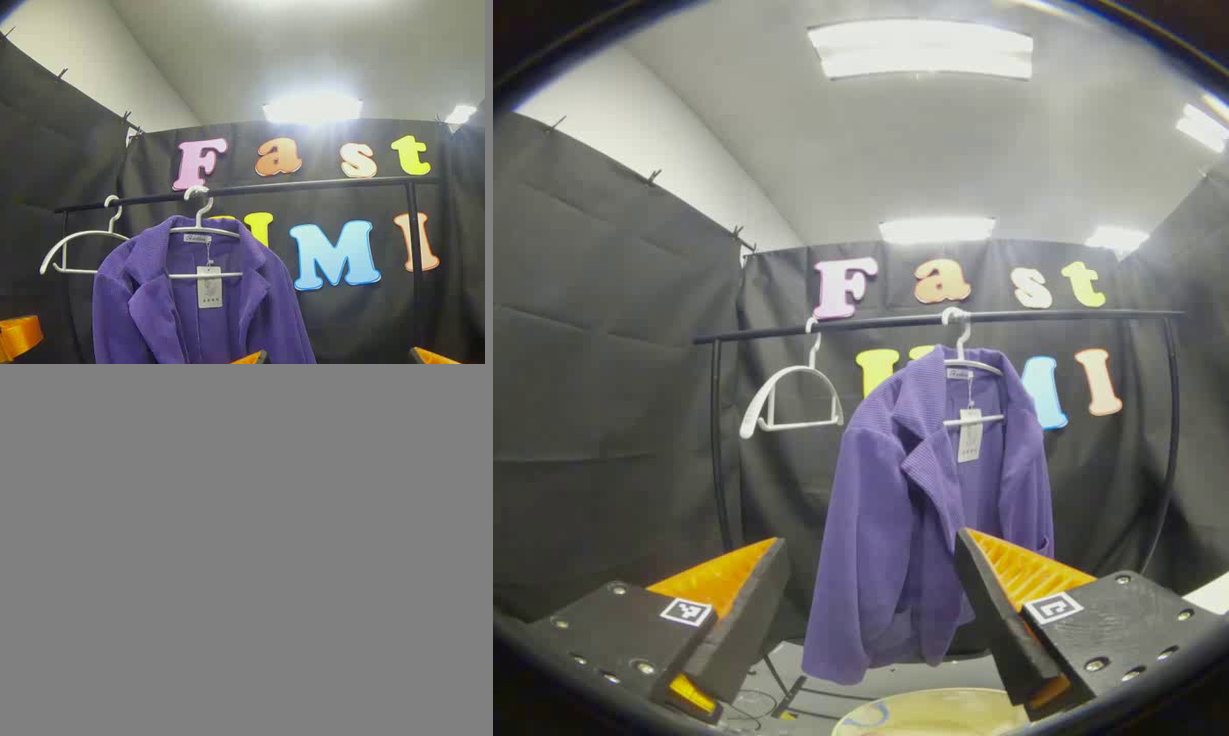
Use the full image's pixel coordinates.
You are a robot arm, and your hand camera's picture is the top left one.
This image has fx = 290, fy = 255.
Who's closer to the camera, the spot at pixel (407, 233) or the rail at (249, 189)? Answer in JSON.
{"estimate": "rail at (249, 189)"}
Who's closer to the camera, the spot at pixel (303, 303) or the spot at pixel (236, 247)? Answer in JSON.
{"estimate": "spot at pixel (236, 247)"}
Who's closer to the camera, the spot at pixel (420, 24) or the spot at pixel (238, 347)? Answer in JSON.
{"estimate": "spot at pixel (238, 347)"}
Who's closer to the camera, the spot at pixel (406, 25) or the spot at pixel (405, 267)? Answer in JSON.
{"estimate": "spot at pixel (405, 267)"}
